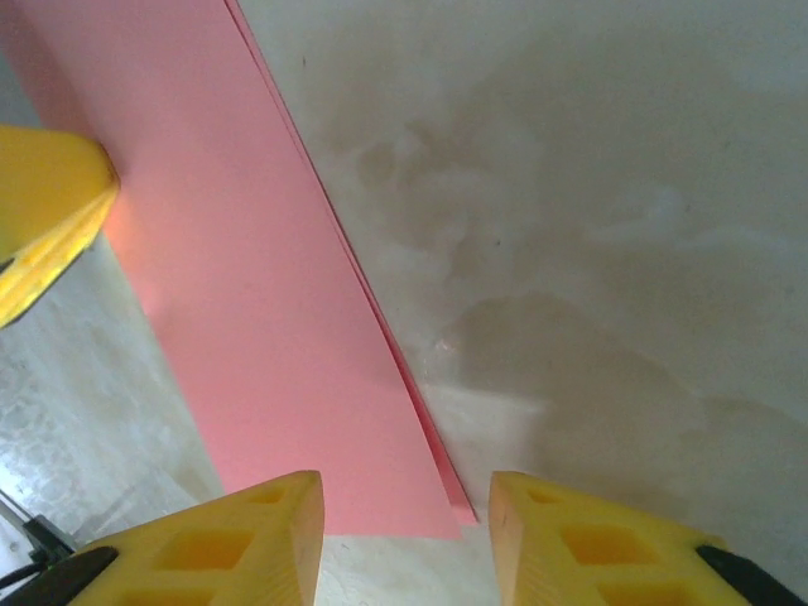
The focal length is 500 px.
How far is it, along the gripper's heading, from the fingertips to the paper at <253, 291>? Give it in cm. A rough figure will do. 5 centimeters more.
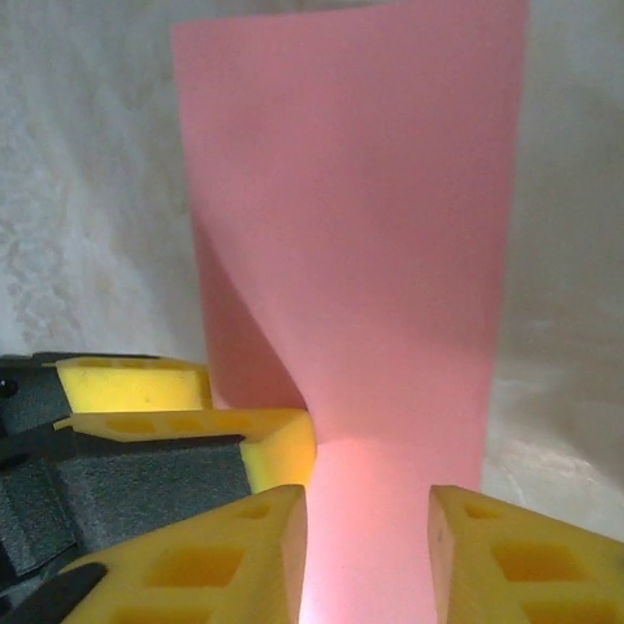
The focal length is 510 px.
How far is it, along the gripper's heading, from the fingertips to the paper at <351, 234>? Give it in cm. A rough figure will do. 5 centimeters more.
